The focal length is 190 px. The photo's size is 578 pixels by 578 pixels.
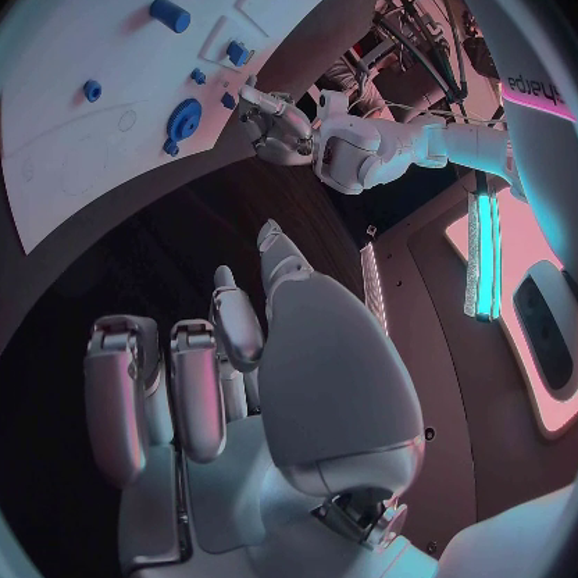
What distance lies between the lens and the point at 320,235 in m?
1.893

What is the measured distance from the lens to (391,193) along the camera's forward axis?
8.043ft

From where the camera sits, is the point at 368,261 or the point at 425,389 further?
the point at 368,261

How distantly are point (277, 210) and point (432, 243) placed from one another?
1.834m

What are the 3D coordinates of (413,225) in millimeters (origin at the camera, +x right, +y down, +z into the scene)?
(1744, -726, 2270)

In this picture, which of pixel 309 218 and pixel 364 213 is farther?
pixel 364 213

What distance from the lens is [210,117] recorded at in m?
0.269

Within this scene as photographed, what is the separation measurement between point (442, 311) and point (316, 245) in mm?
1264

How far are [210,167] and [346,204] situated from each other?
8.650 ft

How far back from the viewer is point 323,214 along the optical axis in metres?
2.188

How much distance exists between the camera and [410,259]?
197.8cm

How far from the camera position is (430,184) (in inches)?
85.68

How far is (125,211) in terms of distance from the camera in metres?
0.241

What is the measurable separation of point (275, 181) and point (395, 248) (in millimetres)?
1758

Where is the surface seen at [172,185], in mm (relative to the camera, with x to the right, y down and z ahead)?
(-251, -187, 342)

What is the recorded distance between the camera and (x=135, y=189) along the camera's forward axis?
0.234 m

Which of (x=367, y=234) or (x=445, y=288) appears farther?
(x=367, y=234)

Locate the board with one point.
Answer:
(88, 125)
